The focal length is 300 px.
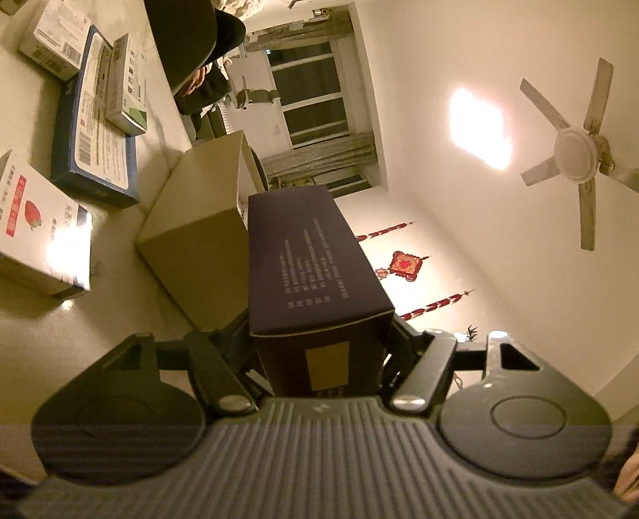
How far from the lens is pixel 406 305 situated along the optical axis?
9.245 feet

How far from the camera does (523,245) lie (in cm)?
222.7

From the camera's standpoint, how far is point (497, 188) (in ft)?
7.690

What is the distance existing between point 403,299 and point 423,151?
177.9 centimetres

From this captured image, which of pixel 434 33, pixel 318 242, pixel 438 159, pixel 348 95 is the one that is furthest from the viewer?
pixel 348 95

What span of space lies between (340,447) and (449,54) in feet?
10.027

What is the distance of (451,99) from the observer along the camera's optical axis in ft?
7.963

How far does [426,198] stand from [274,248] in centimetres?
381.1

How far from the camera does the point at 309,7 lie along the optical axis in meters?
2.518

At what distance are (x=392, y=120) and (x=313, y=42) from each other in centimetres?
179.0

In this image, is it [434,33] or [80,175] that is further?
[434,33]

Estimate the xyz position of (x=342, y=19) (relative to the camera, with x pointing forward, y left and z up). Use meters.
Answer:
(3.381, -0.305, 3.315)

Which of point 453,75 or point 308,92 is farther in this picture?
point 308,92

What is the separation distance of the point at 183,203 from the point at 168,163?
0.496 feet

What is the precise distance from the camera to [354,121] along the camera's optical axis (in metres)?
4.693

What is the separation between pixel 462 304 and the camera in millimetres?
2665

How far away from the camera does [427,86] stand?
271.4cm

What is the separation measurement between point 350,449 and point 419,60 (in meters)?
3.447

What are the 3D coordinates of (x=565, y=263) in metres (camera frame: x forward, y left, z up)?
(1.785, -1.950, -0.119)

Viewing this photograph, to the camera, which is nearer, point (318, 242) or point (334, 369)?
point (334, 369)

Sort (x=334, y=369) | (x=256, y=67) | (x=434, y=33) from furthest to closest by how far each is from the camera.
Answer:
(x=256, y=67) → (x=434, y=33) → (x=334, y=369)

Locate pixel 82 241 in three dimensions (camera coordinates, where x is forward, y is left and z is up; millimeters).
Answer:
(143, 150, 4)

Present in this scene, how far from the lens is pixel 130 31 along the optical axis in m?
0.277
